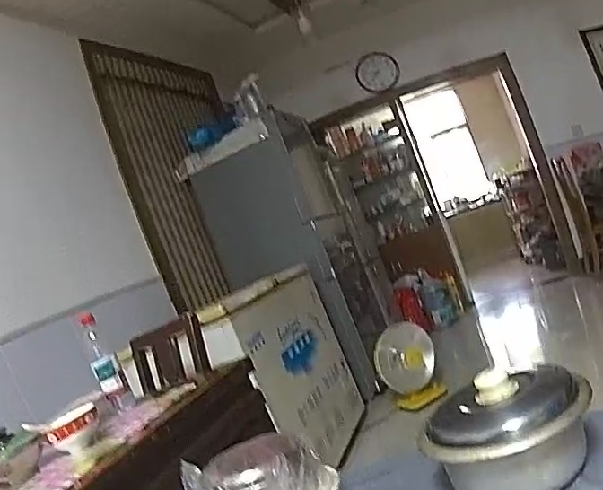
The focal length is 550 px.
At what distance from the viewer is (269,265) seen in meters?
3.23

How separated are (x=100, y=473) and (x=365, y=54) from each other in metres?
4.59

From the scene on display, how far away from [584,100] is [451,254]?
1.82 metres

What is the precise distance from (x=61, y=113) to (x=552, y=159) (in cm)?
371.6

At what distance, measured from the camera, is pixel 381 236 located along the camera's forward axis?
191.53 inches

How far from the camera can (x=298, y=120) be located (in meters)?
3.65

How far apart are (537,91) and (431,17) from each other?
112.2cm

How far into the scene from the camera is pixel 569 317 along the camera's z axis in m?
3.15

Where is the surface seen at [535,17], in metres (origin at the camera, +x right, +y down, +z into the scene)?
(1.863, -2.108, 4.235)

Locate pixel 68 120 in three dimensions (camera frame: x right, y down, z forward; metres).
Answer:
(-1.150, -0.676, 2.540)

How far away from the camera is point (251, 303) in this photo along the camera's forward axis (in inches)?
83.57

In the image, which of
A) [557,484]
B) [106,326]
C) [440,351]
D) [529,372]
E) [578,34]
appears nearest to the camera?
[557,484]

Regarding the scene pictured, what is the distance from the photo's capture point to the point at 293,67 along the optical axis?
491.1cm

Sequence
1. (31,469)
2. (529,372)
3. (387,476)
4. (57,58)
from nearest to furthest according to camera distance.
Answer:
(529,372)
(387,476)
(31,469)
(57,58)

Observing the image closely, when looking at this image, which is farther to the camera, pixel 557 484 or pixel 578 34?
pixel 578 34

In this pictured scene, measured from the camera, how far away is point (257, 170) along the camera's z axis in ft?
10.50

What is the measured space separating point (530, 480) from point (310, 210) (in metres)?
2.73

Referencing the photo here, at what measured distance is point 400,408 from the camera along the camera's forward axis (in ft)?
9.04

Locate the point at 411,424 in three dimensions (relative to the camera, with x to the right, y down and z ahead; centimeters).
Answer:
(51.9, 85.0, 248.2)

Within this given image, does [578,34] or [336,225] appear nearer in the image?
[336,225]

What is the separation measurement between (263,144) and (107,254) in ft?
3.72

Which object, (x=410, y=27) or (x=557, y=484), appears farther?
(x=410, y=27)

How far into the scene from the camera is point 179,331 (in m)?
1.63
